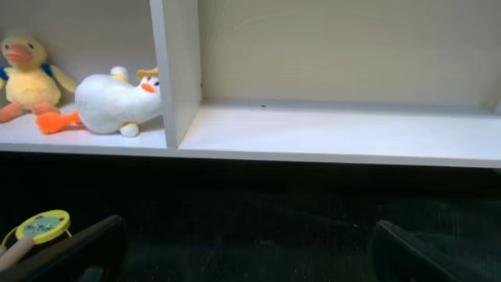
What advance is still needed to bring the fingertips level with the white plush seen at (117, 106)? around 0.226 m
To grab the white plush seen at (117, 106), do I steer left or right? left
